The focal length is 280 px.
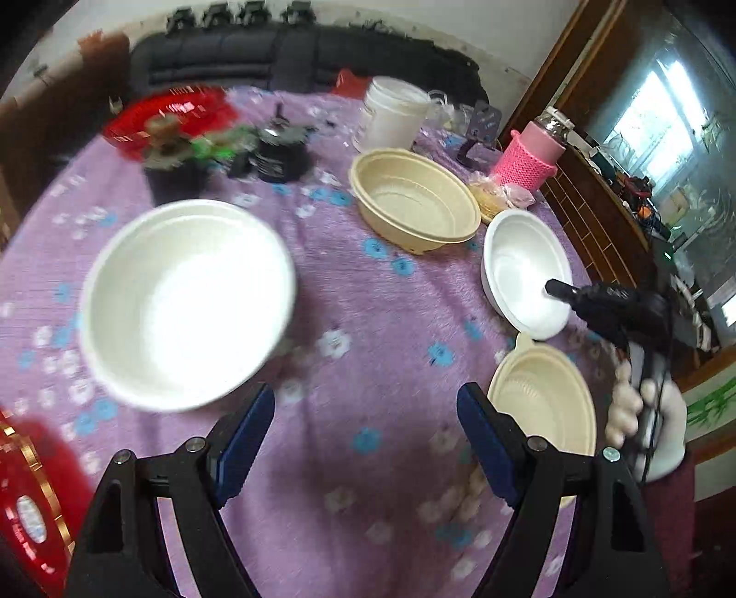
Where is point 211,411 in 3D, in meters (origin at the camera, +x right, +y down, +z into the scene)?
(-0.104, 0.069, 0.161)

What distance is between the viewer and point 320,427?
18.0cm

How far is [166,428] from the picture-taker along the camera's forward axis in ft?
0.472

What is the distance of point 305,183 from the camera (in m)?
0.285

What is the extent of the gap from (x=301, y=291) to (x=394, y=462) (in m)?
0.149

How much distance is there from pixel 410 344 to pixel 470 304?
0.271ft

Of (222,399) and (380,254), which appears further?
(380,254)

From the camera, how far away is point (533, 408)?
230 millimetres

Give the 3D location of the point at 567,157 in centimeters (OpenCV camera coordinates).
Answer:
(84.3, -63.6, 83.2)

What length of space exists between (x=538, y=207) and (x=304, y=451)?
0.517 meters

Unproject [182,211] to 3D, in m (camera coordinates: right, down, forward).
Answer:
(-0.137, -0.073, 0.170)

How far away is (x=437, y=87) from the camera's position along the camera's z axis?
3.324ft

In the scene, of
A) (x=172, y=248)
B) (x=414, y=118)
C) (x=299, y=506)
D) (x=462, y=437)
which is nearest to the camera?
(x=299, y=506)

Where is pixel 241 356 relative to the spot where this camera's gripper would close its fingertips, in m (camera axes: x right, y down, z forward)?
(-0.069, -0.009, 0.014)

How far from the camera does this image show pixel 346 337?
0.713 feet

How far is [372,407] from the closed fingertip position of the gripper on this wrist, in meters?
0.076

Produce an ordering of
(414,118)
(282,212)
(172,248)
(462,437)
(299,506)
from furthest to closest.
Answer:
(414,118) > (282,212) > (462,437) > (172,248) > (299,506)

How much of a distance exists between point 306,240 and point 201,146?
0.184 m

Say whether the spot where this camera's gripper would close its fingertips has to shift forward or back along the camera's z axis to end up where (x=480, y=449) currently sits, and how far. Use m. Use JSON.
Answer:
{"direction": "back", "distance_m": 0.047}

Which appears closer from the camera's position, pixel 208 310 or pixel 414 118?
pixel 208 310

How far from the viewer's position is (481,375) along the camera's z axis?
0.234 meters

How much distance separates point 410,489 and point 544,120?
477 mm

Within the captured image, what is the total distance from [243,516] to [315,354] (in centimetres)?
12.9

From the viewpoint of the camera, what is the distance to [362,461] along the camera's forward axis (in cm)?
17.6

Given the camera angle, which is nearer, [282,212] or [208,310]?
[208,310]

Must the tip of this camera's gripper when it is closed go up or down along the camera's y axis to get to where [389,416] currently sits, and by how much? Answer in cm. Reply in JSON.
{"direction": "down", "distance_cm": 4.4}

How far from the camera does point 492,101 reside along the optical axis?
1201 mm
